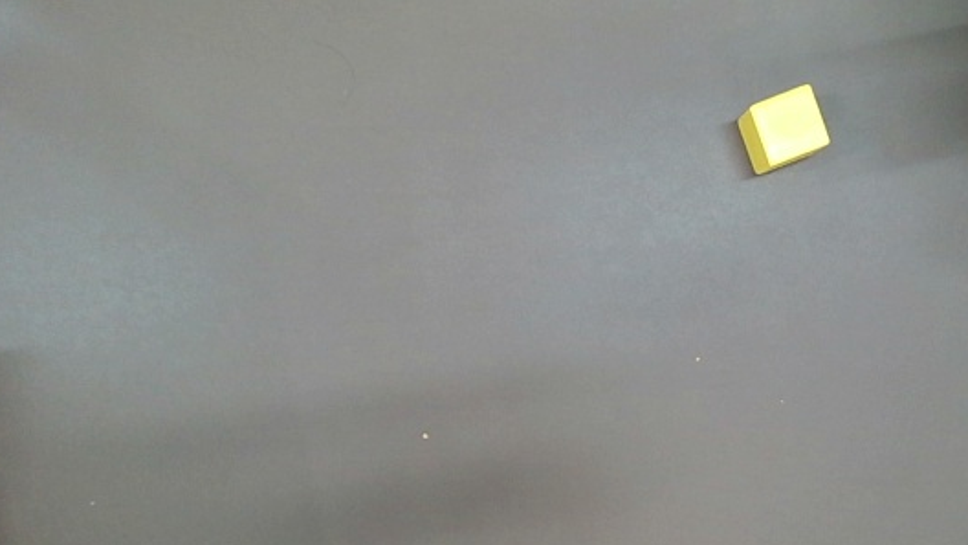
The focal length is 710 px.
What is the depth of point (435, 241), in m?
0.61
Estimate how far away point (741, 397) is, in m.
0.61
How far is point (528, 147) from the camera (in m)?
0.59
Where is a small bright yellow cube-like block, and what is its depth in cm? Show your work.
Location: (785, 131)
Edges: (745, 144), (820, 114)
Size in pixels = sqrt((820 - 745)^2 + (144 - 114)^2) = 81 px
True size ≈ 6.0 cm
Distance = focal length * true size / size in pixels = 710 * 6.0 / 81 = 52.6 cm
